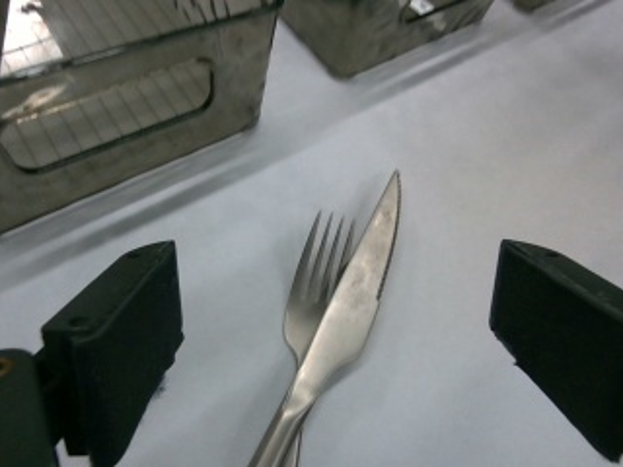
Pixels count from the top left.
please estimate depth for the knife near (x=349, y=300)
roughly 0.184 m
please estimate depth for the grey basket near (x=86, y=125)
roughly 0.208 m
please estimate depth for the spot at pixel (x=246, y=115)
roughly 0.217 m
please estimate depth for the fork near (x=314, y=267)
roughly 0.194 m
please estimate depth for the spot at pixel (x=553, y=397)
roughly 0.082 m
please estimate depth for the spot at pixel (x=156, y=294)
roughly 0.083 m
